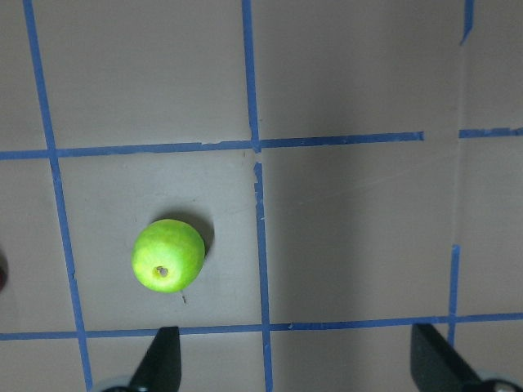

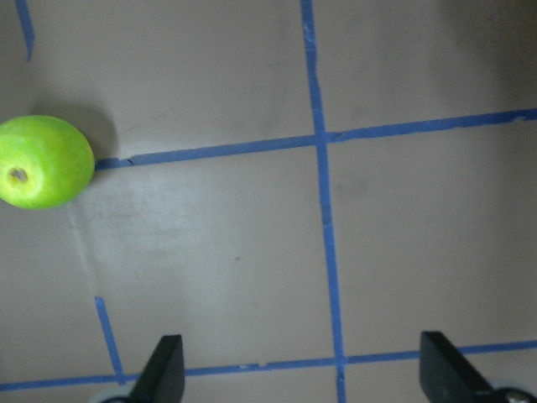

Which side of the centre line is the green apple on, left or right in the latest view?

left

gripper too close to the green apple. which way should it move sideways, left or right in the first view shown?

right

